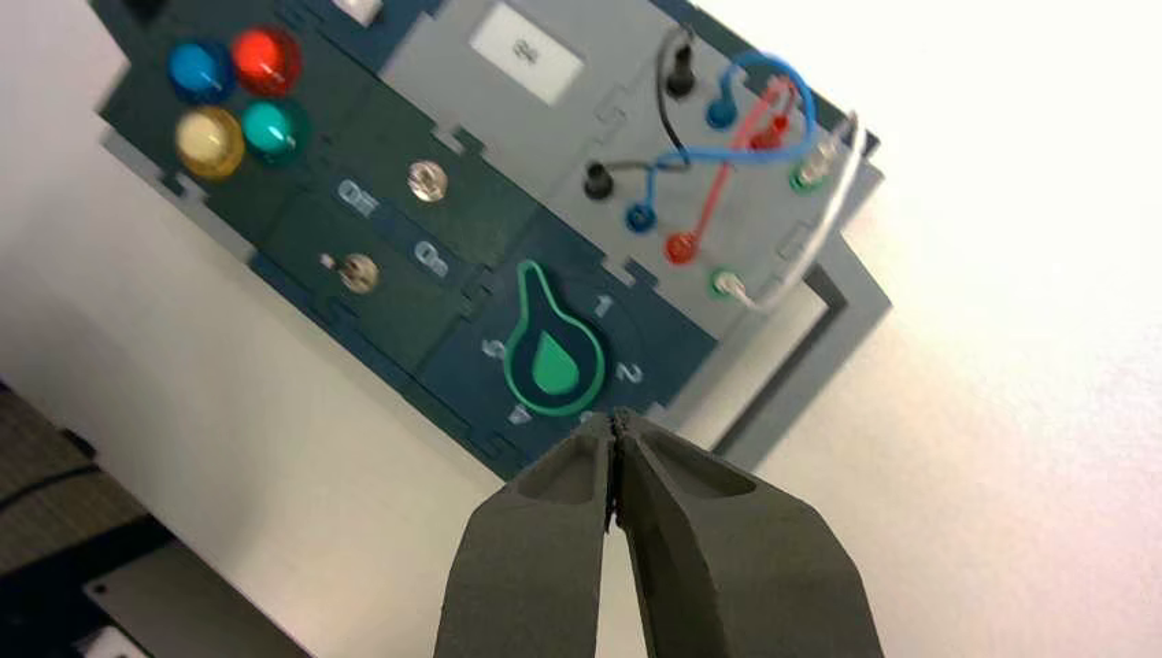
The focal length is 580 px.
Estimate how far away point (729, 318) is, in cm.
25.2
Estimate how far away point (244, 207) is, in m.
0.278
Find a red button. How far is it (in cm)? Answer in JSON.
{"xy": [267, 61], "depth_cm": 26.5}
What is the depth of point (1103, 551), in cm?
31.6
